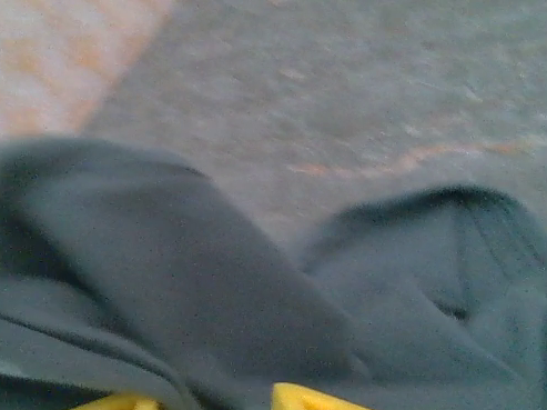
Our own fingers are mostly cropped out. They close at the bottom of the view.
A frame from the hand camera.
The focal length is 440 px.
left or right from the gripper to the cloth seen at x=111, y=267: Left
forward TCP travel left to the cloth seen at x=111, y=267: 1 inch
